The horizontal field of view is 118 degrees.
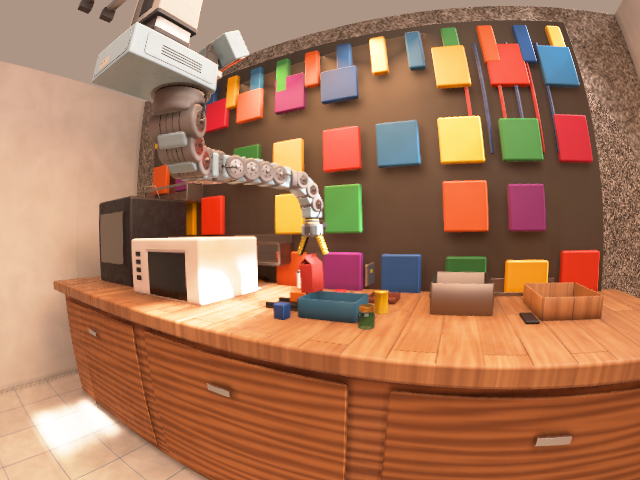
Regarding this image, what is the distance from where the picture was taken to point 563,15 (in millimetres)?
1259

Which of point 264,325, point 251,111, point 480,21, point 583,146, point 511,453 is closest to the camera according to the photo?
point 511,453

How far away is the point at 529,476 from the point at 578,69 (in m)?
2.033

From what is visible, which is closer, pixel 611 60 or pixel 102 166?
pixel 611 60

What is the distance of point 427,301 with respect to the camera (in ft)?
4.599

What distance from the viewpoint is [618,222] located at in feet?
4.089

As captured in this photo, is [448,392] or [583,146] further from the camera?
[583,146]

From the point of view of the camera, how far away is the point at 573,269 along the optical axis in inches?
49.12

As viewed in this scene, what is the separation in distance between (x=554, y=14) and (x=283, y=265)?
260.4 centimetres

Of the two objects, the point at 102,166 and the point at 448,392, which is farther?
the point at 102,166

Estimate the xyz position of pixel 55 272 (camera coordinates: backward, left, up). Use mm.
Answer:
(-2096, 2405, -295)

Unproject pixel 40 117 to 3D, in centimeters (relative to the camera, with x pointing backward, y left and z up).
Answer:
(-184.3, 252.8, 110.8)

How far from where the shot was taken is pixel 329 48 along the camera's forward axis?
72.61 inches

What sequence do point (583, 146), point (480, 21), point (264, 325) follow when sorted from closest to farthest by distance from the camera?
point (264, 325)
point (583, 146)
point (480, 21)

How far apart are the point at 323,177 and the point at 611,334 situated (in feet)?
5.529

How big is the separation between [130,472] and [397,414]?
1510mm

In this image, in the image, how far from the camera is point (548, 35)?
47.57 inches

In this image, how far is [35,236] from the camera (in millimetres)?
1914

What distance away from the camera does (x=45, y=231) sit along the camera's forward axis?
2.008 m

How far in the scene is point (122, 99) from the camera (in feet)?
8.757

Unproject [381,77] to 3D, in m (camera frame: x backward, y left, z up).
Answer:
(-1.709, -0.378, 1.000)

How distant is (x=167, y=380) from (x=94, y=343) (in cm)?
84.8

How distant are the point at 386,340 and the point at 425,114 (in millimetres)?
1311
